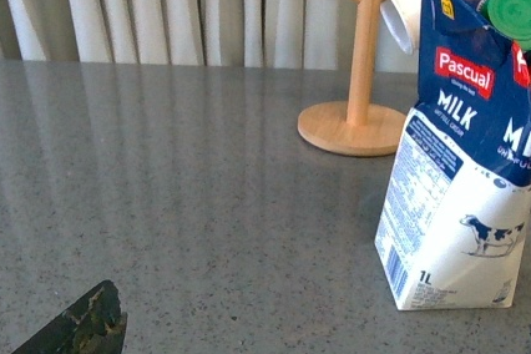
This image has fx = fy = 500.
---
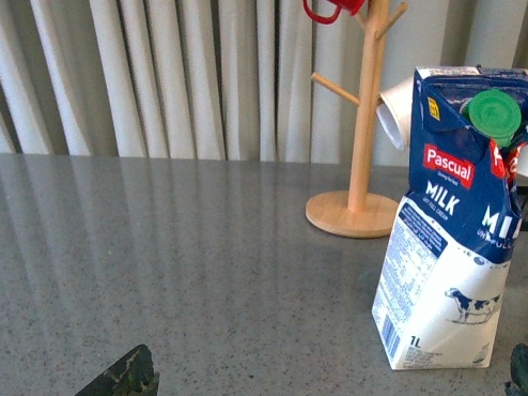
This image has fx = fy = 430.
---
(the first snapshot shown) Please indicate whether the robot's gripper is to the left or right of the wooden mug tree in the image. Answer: Left.
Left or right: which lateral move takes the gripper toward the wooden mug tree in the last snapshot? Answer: Right.
